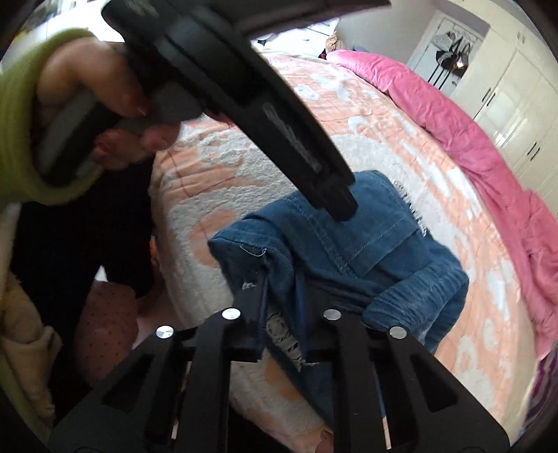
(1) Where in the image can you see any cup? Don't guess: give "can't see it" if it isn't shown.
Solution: can't see it
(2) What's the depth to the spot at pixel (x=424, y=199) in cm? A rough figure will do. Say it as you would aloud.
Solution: Thirty centimetres
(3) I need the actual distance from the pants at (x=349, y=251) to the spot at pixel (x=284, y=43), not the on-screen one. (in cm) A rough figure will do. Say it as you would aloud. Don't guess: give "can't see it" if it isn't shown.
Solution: One hundred sixty-two centimetres
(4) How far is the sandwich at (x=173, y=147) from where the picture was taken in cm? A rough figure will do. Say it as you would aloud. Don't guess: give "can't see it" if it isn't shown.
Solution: can't see it
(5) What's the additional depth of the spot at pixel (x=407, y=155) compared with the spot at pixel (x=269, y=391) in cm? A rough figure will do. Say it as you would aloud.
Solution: Twenty-six centimetres
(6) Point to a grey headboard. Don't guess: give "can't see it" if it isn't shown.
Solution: can't see it
